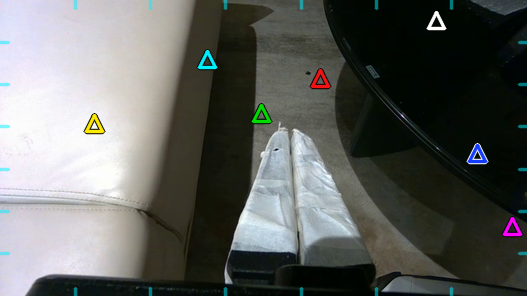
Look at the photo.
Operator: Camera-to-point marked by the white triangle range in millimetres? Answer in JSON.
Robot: {"value_mm": 456}
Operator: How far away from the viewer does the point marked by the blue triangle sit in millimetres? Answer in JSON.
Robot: {"value_mm": 329}
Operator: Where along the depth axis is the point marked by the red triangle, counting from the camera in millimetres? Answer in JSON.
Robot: {"value_mm": 970}
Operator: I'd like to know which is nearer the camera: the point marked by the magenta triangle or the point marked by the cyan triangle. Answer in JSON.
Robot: {"value": "point marked by the cyan triangle"}
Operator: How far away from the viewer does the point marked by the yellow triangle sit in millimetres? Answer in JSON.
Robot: {"value_mm": 323}
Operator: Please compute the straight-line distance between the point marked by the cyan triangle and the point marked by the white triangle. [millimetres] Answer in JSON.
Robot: {"value_mm": 450}
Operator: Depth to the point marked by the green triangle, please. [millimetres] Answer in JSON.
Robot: {"value_mm": 876}
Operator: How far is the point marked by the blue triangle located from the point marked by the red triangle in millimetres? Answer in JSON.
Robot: {"value_mm": 698}
